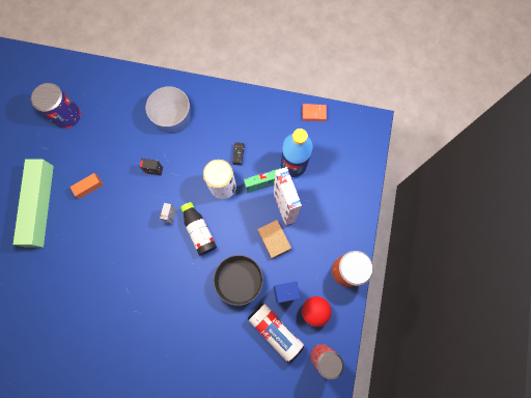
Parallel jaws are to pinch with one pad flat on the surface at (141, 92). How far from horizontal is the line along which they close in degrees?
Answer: ~90°
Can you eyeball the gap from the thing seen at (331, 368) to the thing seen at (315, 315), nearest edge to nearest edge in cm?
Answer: ~4cm
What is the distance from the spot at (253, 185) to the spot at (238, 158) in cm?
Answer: ~10cm
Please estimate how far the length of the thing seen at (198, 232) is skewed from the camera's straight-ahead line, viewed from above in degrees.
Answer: ~27°
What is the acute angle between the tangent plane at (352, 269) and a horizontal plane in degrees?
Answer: ~0°
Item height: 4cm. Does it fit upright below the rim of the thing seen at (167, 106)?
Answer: Yes
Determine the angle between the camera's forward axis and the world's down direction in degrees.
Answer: ~13°
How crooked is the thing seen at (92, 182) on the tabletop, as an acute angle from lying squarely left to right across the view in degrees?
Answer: ~33°
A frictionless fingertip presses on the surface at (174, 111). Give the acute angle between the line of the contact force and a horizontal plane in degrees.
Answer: ~90°
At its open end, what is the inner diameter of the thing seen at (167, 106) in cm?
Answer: ~10cm
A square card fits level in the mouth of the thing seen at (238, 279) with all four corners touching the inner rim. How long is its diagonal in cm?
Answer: ~11cm
